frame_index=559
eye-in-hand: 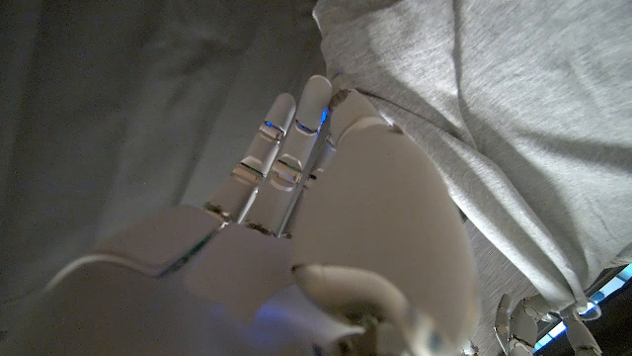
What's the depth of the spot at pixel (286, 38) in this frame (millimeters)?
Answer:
363
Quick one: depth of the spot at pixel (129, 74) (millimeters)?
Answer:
317
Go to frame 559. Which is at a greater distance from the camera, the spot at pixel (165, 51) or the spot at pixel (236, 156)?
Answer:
spot at pixel (236, 156)
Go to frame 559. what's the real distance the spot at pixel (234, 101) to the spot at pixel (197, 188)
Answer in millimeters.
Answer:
169
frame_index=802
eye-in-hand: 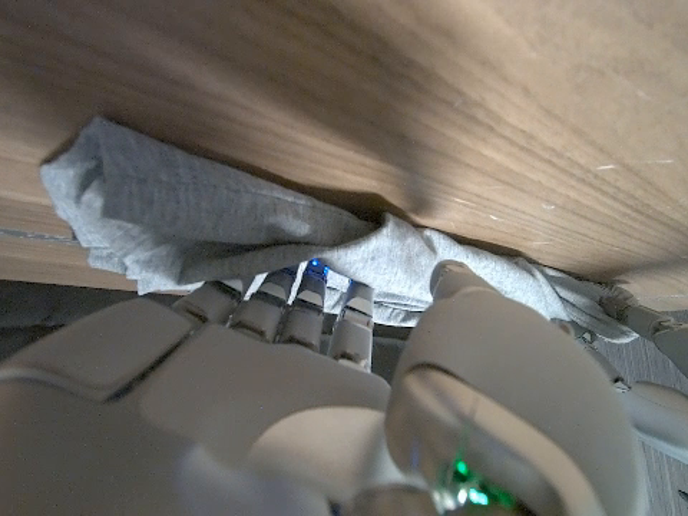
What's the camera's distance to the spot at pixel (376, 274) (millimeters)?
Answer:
140
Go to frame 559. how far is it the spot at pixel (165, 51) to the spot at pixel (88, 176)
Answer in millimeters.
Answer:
224
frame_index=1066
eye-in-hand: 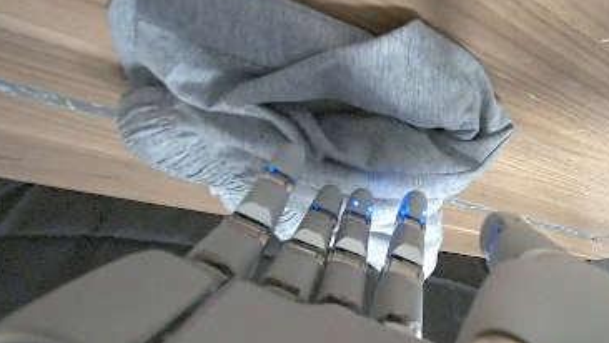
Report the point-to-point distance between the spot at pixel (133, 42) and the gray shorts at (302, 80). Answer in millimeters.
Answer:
81
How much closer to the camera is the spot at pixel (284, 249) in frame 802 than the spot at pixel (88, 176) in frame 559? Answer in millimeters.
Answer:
232
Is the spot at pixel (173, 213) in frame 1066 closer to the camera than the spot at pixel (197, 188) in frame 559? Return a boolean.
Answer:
False
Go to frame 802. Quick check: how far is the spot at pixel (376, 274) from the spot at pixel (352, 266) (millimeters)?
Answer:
12
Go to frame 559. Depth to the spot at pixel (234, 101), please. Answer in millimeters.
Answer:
376
